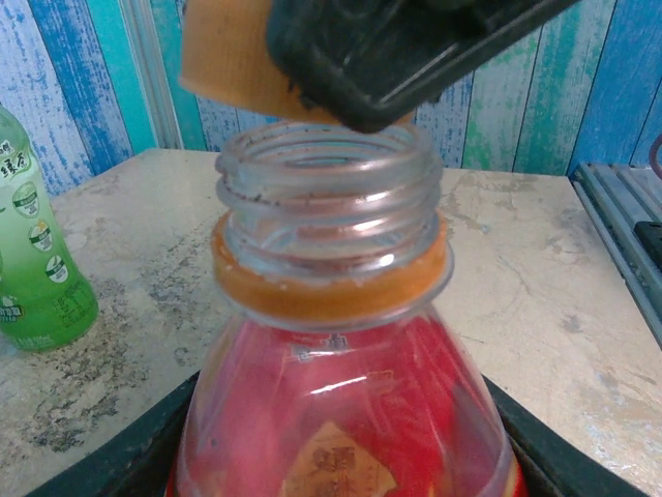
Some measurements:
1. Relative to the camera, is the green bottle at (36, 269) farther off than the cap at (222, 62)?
yep
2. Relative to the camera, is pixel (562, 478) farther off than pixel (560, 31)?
nope
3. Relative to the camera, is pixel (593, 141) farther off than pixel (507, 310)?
yep
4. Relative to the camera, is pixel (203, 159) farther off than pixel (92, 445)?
yep
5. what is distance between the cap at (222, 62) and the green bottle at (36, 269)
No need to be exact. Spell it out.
three hundred twenty millimetres
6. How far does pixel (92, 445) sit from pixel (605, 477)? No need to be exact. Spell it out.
two hundred eighty-six millimetres
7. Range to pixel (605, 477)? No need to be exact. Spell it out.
fifty-three millimetres
